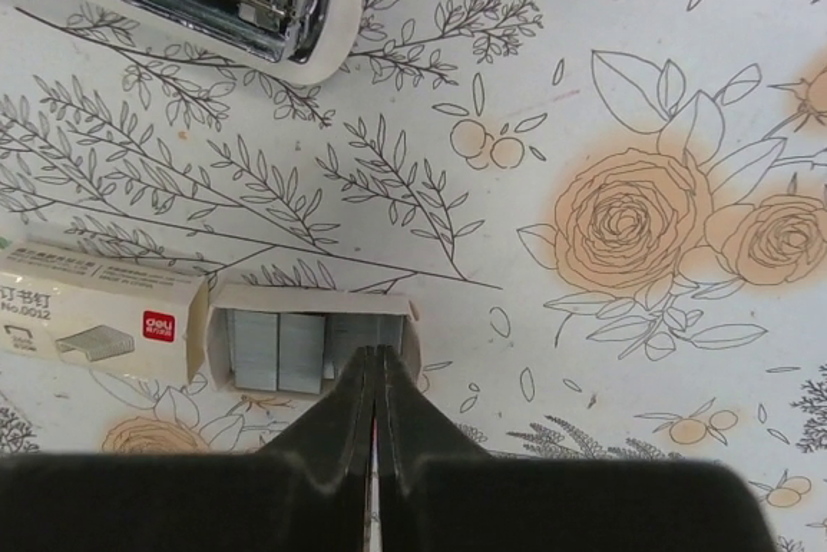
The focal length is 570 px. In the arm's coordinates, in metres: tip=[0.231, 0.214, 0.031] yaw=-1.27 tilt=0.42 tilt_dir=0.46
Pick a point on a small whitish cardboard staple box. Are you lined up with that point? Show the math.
Small whitish cardboard staple box: at (96, 313)
Going straight down, the gripper lands at: (380, 333)
Gap right in the image ~ -0.074 m
Gap up in the image ~ 0.012 m
Image right, in the arm's axes = (cos(yaw), sin(yaw)) = (cos(-1.27), sin(-1.27)) = (0.296, -0.955)
Image up, in the arm's axes = (-sin(yaw), cos(yaw)) = (0.955, 0.296)
Move = gap right * image right + gap up * image up = -0.074 * (0.296, -0.955) + 0.012 * (0.955, 0.296) = (-0.010, 0.074) m
New position = tip + move = (0.231, 0.214) + (-0.010, 0.074) = (0.221, 0.288) m
Length of the move = sqrt((-0.010)**2 + 0.074**2) = 0.075 m
Lined up (within 0.02 m)? 0.075 >= 0.02, so no
